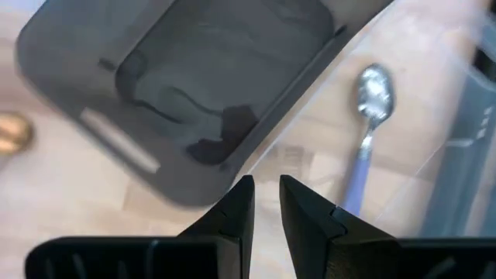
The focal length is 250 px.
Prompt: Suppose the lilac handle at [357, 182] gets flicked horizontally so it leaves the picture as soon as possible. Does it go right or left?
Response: Right

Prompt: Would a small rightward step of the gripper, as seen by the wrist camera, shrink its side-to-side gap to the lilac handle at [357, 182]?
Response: Yes

